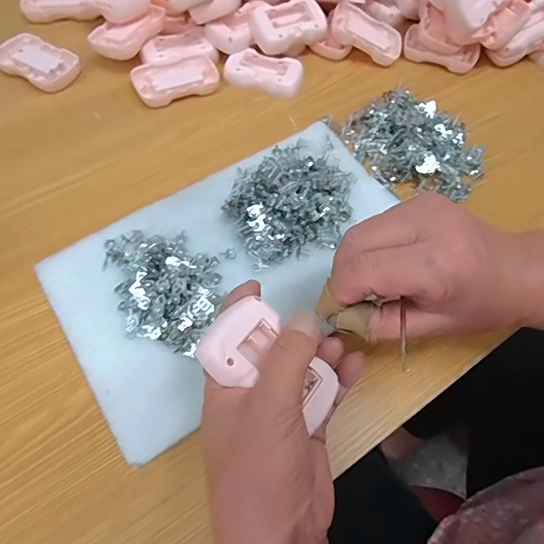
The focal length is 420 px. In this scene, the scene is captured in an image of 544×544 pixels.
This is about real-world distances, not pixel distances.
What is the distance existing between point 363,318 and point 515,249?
98 millimetres

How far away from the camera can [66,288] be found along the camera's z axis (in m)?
0.336

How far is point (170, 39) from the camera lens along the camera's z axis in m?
0.496

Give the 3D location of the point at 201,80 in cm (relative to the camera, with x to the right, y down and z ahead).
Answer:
(-7.8, -21.2, 46.7)

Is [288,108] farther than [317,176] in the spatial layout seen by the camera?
Yes

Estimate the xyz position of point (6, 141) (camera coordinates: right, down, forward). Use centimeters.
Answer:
(-26.6, -13.1, 42.7)

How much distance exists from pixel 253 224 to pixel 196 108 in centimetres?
18.6

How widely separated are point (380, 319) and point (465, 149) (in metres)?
0.294

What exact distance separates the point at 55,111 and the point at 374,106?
0.343m

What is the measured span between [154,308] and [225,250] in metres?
0.078

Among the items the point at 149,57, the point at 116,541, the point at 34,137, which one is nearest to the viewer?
the point at 116,541

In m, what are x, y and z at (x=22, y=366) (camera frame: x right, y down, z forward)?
(-0.187, 0.071, 0.320)

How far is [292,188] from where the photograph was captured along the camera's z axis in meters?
0.369

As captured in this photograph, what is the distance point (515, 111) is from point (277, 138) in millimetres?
295

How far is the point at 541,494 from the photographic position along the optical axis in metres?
0.349

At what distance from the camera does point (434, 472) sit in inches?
39.19

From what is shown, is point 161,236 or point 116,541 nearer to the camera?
point 116,541

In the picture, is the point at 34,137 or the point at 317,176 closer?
the point at 317,176

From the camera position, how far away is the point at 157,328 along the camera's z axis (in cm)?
32.1

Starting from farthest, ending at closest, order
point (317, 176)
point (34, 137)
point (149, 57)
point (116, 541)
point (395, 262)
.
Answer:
point (149, 57) > point (34, 137) > point (317, 176) > point (116, 541) > point (395, 262)

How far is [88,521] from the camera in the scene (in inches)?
10.79

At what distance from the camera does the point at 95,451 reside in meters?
0.293

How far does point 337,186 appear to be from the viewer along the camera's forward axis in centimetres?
39.5
